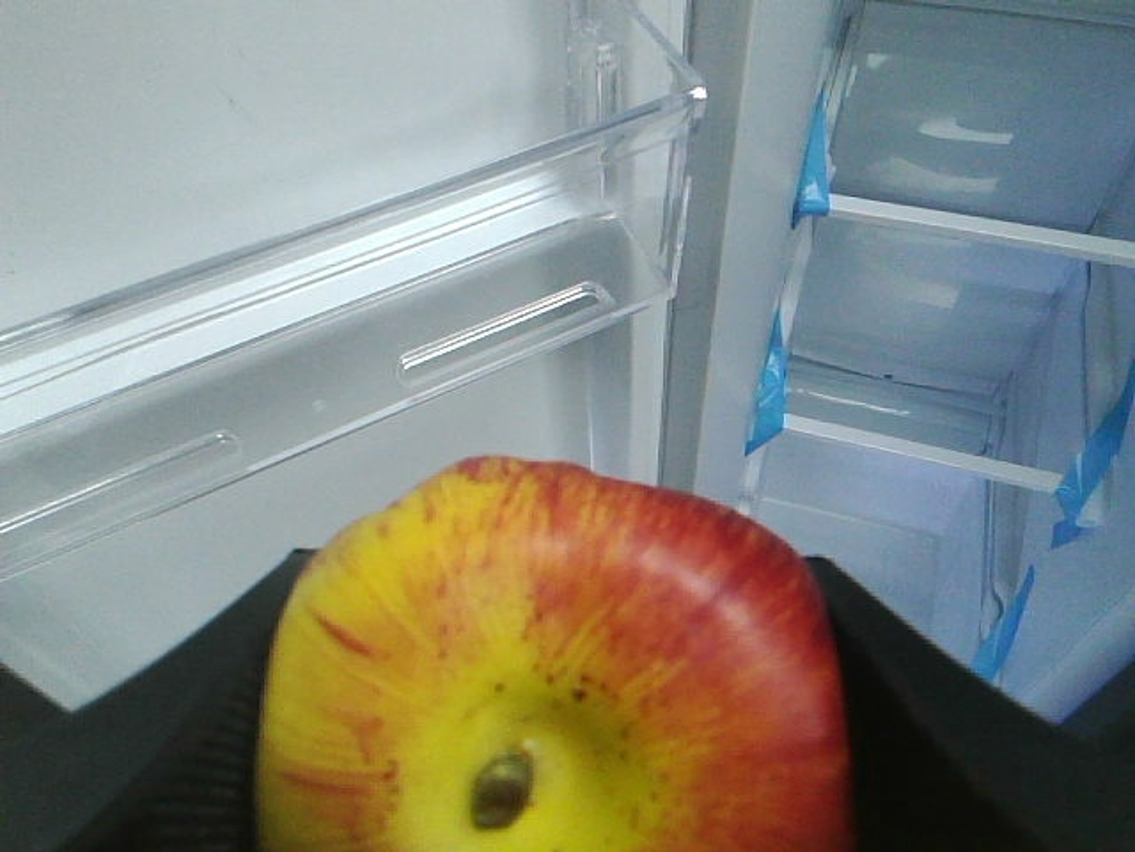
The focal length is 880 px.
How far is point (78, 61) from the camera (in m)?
0.252
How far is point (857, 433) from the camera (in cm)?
83.5
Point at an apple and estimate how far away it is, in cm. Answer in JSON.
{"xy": [545, 655], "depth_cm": 8.8}
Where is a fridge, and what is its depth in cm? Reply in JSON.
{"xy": [667, 323], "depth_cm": 45.8}
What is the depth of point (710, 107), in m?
0.421
